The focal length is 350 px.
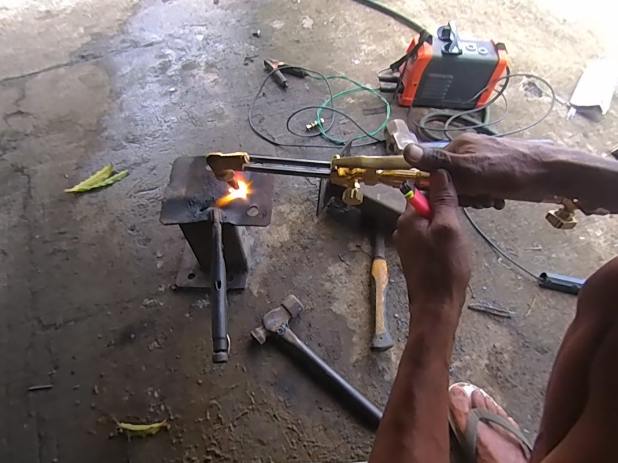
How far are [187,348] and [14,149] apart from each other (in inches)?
27.06

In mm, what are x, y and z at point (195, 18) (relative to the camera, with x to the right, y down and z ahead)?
(-387, -727, 1191)

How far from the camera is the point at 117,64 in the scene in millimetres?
1051

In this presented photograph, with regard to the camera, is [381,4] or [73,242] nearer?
[73,242]

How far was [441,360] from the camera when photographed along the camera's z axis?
11.81 inches

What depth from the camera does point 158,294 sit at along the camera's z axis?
68.3 centimetres

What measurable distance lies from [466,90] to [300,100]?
451 millimetres

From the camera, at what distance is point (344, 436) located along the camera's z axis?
0.56 meters

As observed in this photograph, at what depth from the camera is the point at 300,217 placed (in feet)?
2.58

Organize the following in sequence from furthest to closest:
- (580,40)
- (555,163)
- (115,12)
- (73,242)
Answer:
(580,40)
(115,12)
(73,242)
(555,163)

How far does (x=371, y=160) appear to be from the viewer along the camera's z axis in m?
0.38

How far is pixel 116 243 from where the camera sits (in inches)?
29.00

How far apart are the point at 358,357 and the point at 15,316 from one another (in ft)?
2.09

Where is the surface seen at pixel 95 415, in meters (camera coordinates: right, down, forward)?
(-0.346, 0.298, 0.564)

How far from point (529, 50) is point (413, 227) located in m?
1.29

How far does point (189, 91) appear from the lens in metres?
1.00

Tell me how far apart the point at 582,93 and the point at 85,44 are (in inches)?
60.93

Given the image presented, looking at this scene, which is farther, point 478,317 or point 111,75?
point 111,75

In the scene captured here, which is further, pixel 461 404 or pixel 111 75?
pixel 111 75

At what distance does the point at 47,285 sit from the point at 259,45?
899mm

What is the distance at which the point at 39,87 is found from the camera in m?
0.98

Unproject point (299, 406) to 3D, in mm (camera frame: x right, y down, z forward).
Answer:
(-15, 293, 583)

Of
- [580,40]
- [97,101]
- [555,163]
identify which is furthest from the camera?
[580,40]
